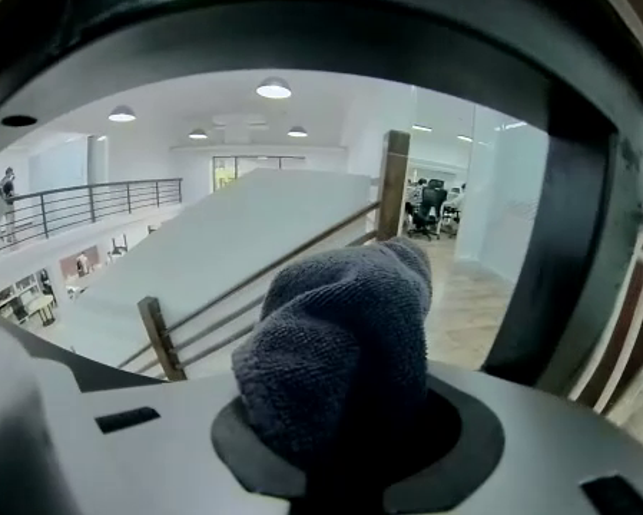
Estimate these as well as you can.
(1) How far does the camera sit from the spot at pixel (434, 204)? Roughly is fine. Tell me briefly.
Solution: The depth is 3.3 metres.
(2) Tell which is farther away: the spot at pixel (444, 281) or the spot at pixel (477, 240). Tell me briefly.
Solution: The spot at pixel (477, 240), I'd say.
(3) Using depth, how far is the spot at pixel (173, 205) from the spot at pixel (494, 175)? Roughly is fine. Tell me briefly.
Solution: approx 8.5 metres
